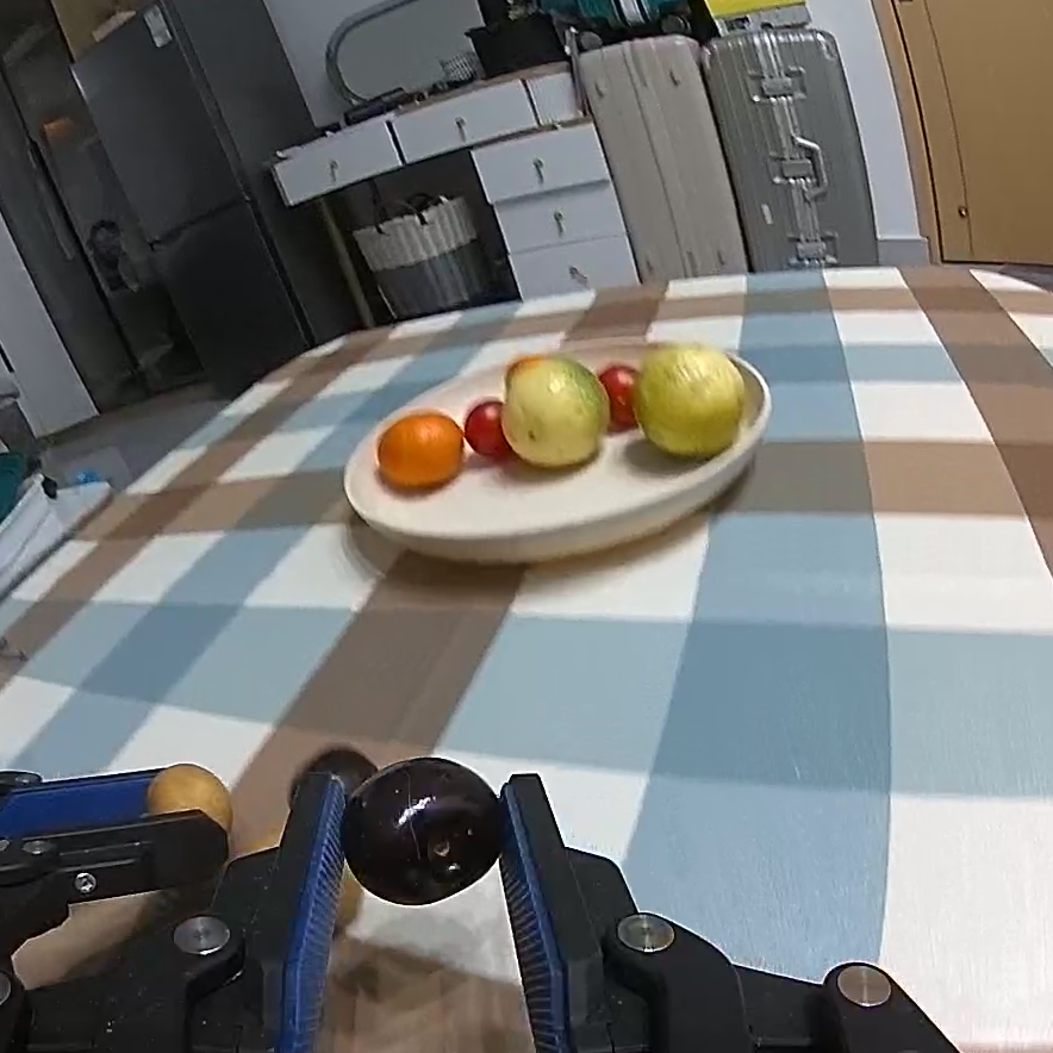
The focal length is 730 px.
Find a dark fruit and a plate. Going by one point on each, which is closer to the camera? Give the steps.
Dark fruit: at (427, 823), depth ≈ 11.2 cm
Plate: at (479, 533), depth ≈ 25.5 cm
Comparison: 11.2 < 25.5
Closer: dark fruit
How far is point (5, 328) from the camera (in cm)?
289.0
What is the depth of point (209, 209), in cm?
203.0
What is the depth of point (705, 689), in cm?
20.2
